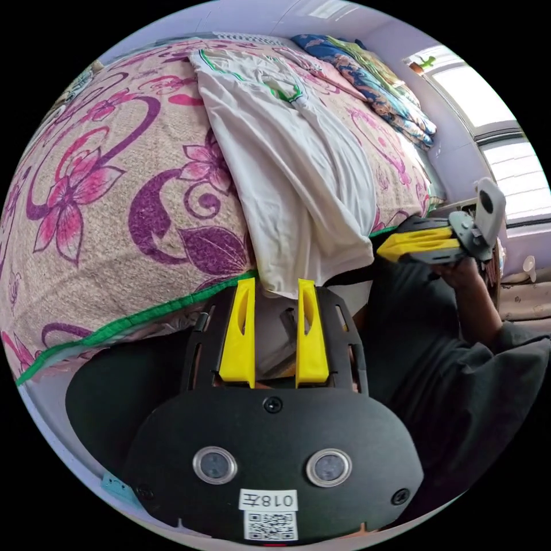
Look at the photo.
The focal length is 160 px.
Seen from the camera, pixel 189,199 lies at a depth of 17 centimetres.
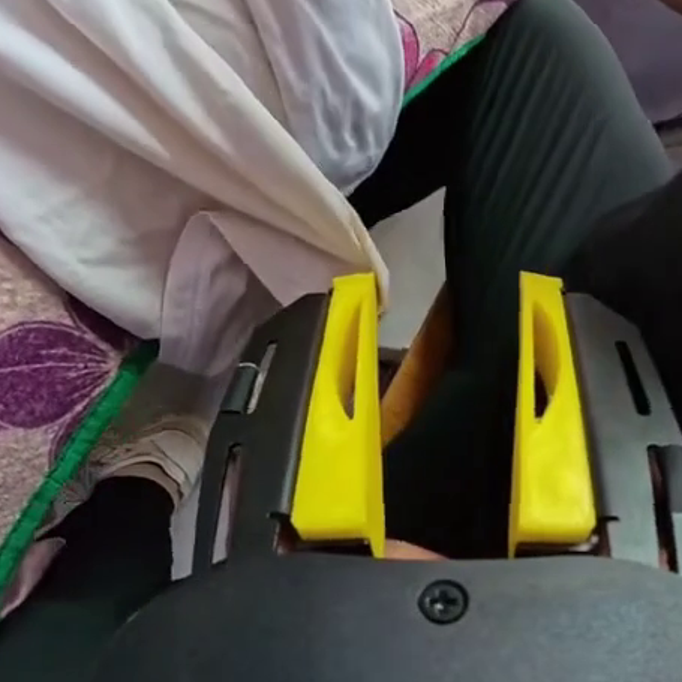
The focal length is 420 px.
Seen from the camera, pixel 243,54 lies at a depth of 25 centimetres.
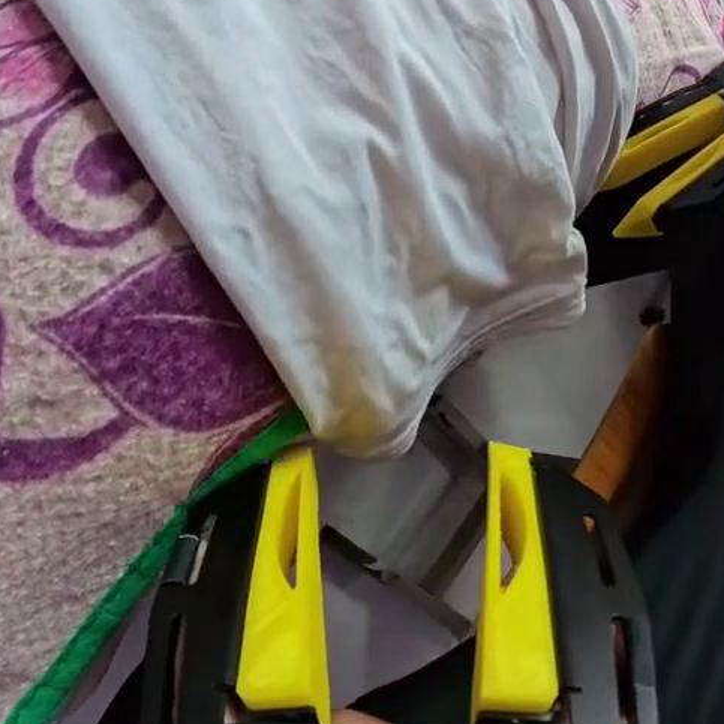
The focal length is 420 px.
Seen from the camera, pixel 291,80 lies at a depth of 13 centimetres.
